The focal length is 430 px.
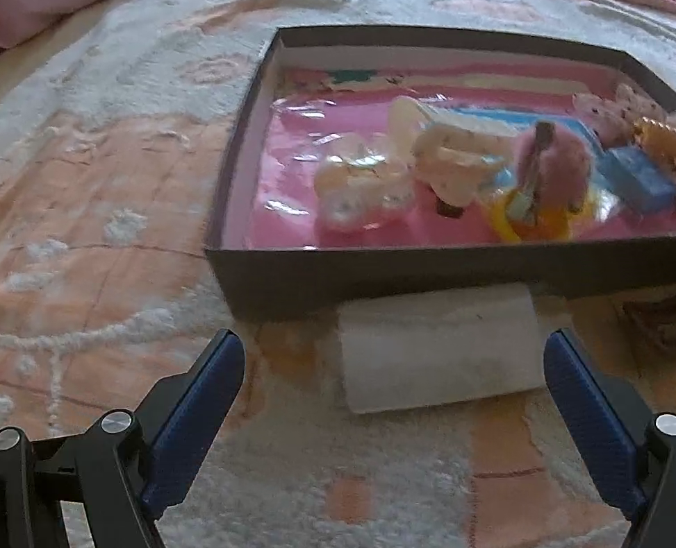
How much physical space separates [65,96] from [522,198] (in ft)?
1.193

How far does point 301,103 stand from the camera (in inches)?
10.42

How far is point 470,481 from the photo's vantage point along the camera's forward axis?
11.8 cm

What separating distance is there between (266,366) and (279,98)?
19.2 cm

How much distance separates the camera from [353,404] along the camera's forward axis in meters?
0.132

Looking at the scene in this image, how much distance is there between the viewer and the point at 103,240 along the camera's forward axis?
0.191 metres

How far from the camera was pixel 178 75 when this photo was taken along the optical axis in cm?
31.3

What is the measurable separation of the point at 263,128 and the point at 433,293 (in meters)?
0.149

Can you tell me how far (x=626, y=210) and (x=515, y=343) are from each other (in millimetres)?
119

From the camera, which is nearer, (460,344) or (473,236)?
(460,344)

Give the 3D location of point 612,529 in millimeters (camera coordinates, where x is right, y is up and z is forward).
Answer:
(83, -87, 99)

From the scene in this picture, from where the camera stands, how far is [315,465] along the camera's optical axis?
0.125m

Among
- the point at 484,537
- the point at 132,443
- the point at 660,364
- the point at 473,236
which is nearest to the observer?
the point at 132,443

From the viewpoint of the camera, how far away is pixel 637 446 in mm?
61

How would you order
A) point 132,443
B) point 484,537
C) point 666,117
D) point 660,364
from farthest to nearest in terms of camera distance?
point 666,117, point 660,364, point 484,537, point 132,443

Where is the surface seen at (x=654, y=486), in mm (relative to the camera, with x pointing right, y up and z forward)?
(52, -39, 52)

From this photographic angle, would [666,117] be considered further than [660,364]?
Yes

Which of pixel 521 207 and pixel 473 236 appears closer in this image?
pixel 521 207

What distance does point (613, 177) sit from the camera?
0.632ft

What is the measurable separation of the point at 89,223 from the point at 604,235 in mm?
265

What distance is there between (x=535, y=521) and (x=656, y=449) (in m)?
0.065

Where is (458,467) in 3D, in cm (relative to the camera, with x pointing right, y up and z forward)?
(3.6, -6.2, 12.1)

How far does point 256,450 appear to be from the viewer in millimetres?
128
